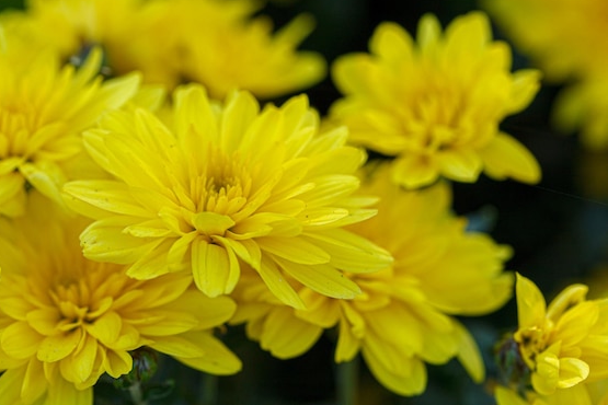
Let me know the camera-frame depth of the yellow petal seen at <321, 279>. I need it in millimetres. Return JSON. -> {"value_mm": 256}
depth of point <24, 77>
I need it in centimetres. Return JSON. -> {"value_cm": 29.0}
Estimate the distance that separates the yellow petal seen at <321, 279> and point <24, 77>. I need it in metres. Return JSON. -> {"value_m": 0.077}
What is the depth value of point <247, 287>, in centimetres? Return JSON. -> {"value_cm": 27.4}
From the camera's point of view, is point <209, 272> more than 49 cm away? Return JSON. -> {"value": false}
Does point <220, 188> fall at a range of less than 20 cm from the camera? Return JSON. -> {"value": false}
